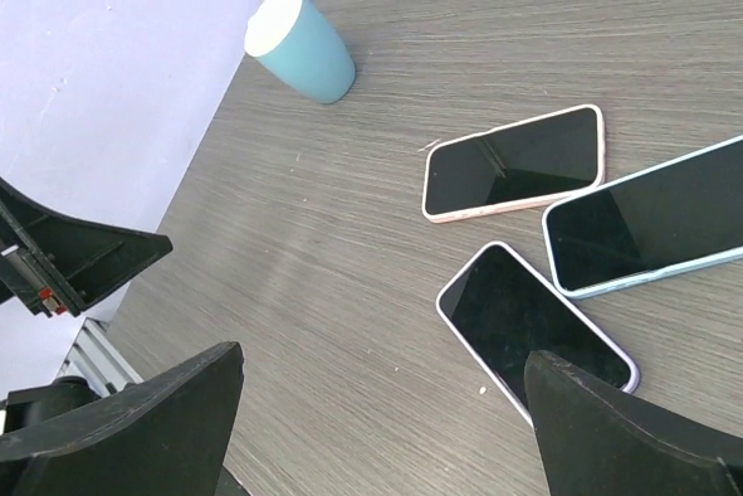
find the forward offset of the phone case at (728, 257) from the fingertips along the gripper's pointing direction 12.5 cm
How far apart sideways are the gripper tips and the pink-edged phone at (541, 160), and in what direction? right 11.9 cm
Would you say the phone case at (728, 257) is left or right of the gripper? right
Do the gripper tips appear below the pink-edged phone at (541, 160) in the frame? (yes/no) yes
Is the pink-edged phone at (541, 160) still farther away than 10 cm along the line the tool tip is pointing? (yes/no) yes
